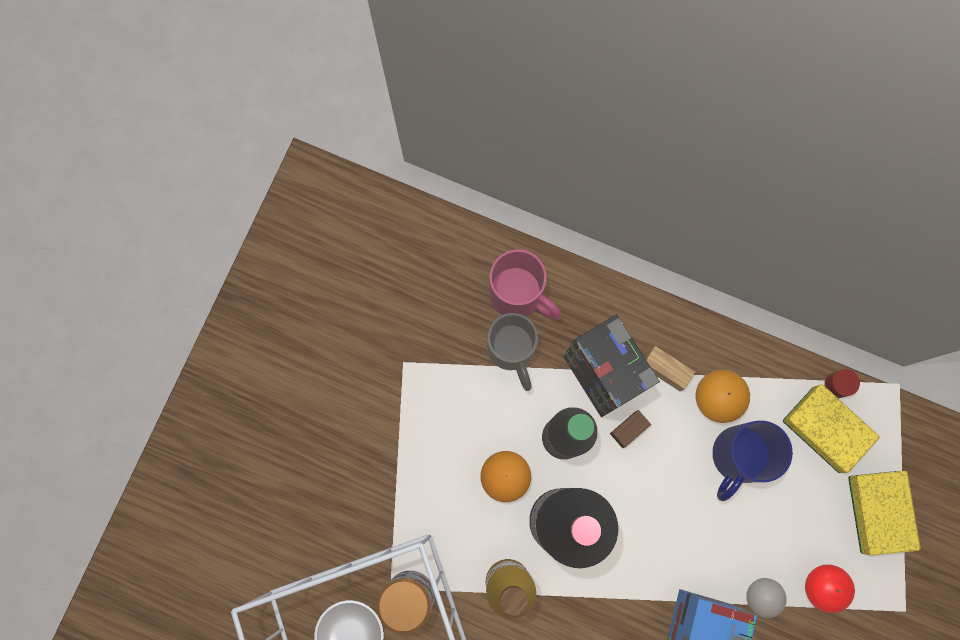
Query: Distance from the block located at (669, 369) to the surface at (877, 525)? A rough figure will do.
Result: Somewhere around 0.3 m.
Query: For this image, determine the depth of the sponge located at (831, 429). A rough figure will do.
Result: That's 1.3 m.
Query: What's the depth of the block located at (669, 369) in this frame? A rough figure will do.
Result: Maybe 1.3 m.
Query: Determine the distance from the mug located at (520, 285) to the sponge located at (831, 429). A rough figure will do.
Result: Around 0.5 m, point to point.
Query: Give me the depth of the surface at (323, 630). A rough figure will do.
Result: About 1.3 m.
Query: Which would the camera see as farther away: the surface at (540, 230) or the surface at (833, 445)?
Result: That's the surface at (540, 230).
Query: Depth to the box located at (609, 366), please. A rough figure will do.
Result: Maybe 1.2 m.
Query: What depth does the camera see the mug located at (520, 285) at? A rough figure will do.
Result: It's roughly 1.4 m from the lens.
